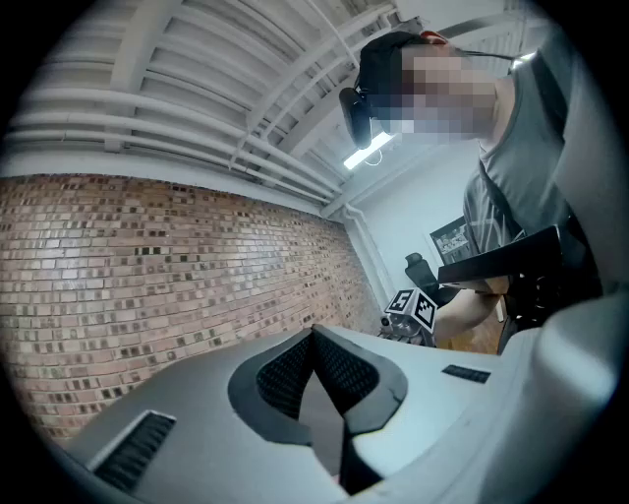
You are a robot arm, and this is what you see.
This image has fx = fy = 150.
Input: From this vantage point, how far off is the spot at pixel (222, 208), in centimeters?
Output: 115.4 centimeters
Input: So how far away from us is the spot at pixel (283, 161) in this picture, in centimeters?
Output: 153.5 centimeters
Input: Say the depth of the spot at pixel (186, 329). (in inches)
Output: 24.2 inches
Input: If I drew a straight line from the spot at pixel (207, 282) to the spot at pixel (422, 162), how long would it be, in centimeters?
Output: 351.2 centimeters
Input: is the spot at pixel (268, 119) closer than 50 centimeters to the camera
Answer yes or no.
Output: No
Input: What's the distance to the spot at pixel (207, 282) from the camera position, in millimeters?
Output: 834 millimeters
